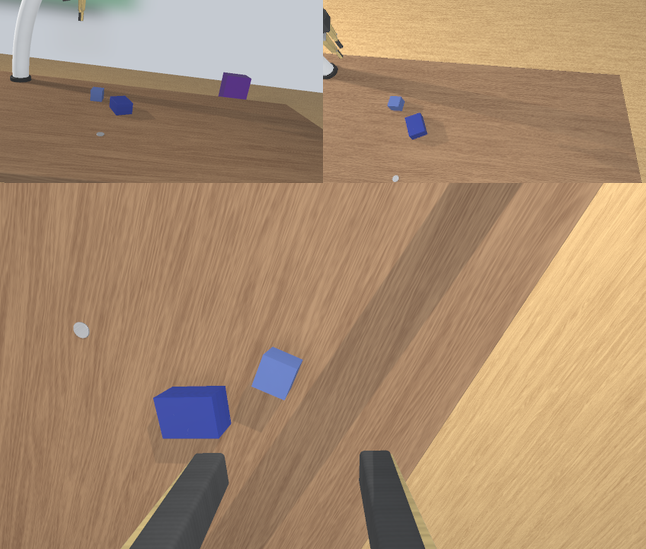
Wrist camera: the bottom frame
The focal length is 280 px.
Where is the box at (193, 411) left-right relative to the gripper fingers, and how far? I need it in cm. Answer in a sentence.
In the left-right direction, the box at (193, 411) is displaced from the claw by 17.9 centimeters to the left.
How much left-right adjustment before the fingers are lined up with the cube at (276, 373)? I need it in cm. Answer in a sentence.
The off-center distance of the cube at (276, 373) from the gripper centerline is 5.3 centimeters to the left.
Along the line the hand is pointing, how far ahead of the fingertips does the cube at (276, 373) lie? I need it in cm. Answer in a sentence.
Along where the gripper points, the separation between its tips and the cube at (276, 373) is 27.7 centimeters.
What's the camera depth reading for the box at (193, 411)? I need it in cm. Answer in a sentence.
From the lens, the box at (193, 411) is about 39.8 centimeters away.
